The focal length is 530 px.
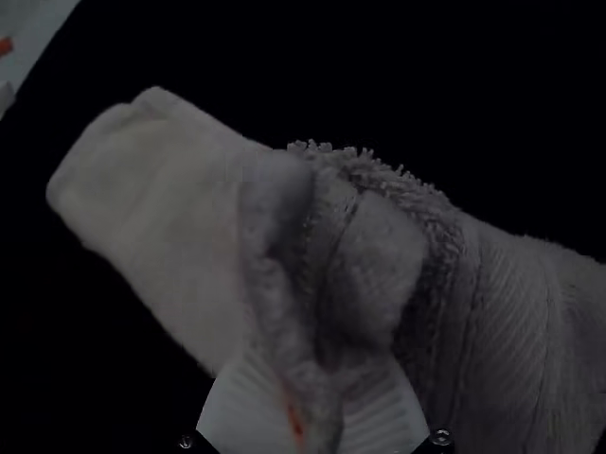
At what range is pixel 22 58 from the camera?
50.7 cm

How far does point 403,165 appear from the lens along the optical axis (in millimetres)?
223

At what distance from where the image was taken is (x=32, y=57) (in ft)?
1.60

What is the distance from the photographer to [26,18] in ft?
1.87

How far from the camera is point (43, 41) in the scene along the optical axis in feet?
1.61

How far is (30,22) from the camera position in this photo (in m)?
0.55

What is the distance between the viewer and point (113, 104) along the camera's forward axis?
355 millimetres
